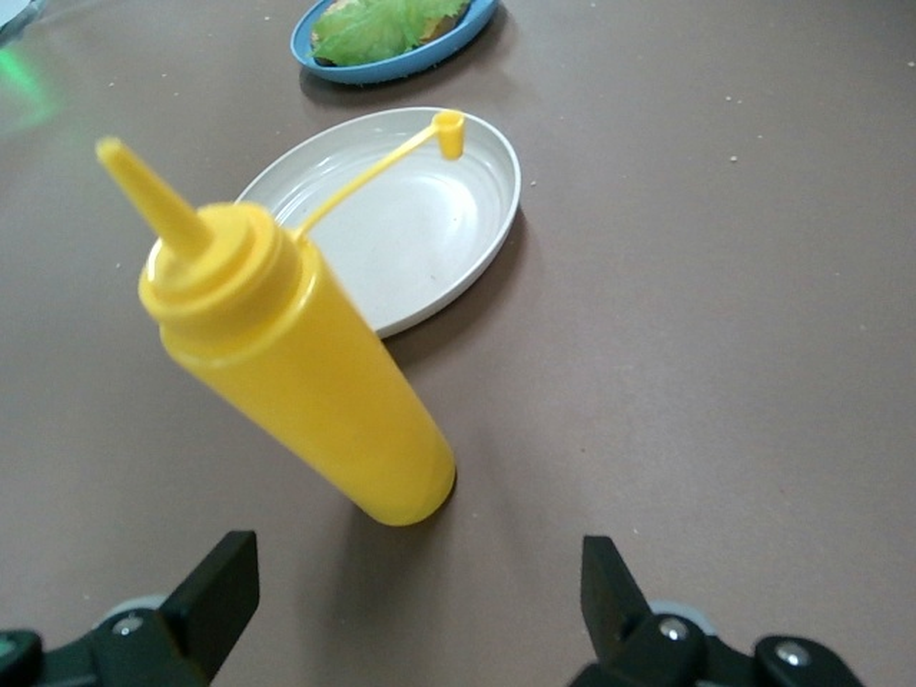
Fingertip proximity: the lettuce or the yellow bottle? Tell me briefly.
The nearer one: the yellow bottle.
